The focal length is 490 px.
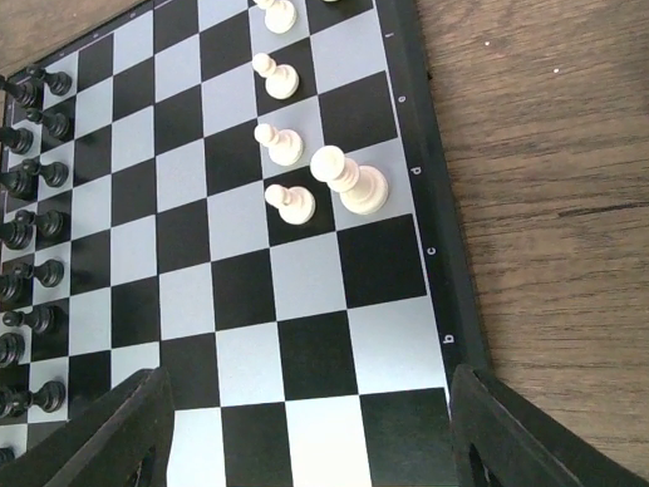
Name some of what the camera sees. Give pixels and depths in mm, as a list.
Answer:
- board (318, 350): 194 mm

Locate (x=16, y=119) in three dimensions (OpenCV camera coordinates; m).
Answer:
(-0.207, -0.083, 0.315)

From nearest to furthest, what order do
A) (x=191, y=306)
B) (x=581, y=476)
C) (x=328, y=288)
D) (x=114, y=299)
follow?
1. (x=581, y=476)
2. (x=328, y=288)
3. (x=191, y=306)
4. (x=114, y=299)

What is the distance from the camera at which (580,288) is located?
17.4cm

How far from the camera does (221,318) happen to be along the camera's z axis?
8.51 inches

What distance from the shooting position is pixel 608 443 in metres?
0.164

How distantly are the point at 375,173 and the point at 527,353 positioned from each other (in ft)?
0.278

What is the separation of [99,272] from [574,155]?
0.228m

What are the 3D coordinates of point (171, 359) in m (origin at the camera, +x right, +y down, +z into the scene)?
(-0.071, 0.053, 0.224)

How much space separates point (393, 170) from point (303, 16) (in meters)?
0.093

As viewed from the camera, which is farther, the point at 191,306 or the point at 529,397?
the point at 191,306

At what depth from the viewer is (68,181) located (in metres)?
0.279

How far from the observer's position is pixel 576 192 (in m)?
0.180

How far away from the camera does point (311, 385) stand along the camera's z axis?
0.632 feet

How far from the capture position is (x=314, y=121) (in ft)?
0.699

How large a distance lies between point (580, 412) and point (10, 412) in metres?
0.274

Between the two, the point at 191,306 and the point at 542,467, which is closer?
the point at 542,467

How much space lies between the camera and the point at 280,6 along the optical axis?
0.223 meters
